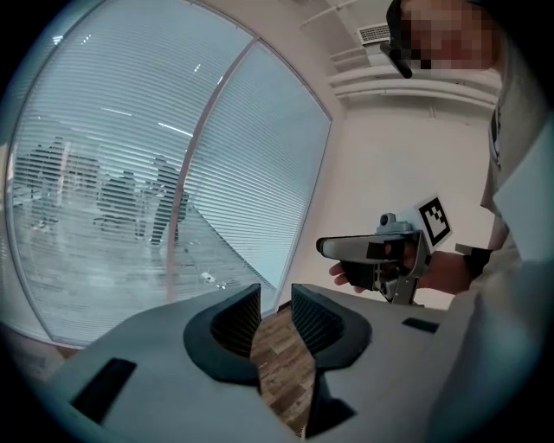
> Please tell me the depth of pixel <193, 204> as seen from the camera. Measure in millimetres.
614 millimetres
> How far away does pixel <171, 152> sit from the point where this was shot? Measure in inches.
18.5 inches
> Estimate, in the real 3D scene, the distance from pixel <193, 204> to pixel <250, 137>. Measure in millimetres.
521 millimetres
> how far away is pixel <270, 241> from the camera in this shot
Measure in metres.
1.073 metres
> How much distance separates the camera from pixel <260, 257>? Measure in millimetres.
1051 millimetres
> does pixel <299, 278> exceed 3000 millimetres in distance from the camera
nope
